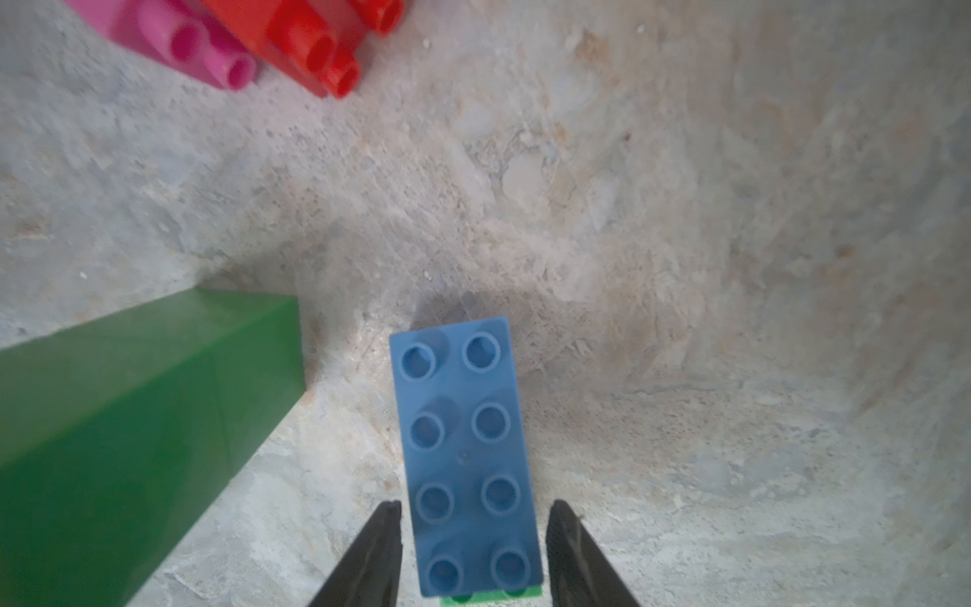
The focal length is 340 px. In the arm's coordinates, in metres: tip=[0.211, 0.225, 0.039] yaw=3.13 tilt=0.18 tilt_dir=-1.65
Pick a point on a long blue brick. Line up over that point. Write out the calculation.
Long blue brick: pixel (465, 452)
Where the gripper would land: (474, 514)
Gap right in the picture ≈ -0.003 m
Gap up in the picture ≈ 0.022 m
Picture right, in the arm's axes = (cos(yaw), sin(yaw)) = (cos(3.13), sin(3.13)) = (-1.000, 0.012)
Picture up, in the arm's axes = (-sin(yaw), cos(yaw)) = (-0.012, -1.000)
Move = gap right × picture right + gap up × picture up = -0.003 × (-1.000, 0.012) + 0.022 × (-0.012, -1.000) = (0.003, -0.022) m
Goal = tip + move = (0.211, 0.225) + (0.003, -0.022) = (0.214, 0.203) m
Length of the move = √(0.003² + (-0.022)²) = 0.022 m
Lined up to begin with (within 0.02 m)? 0.022 ≥ 0.02, so no
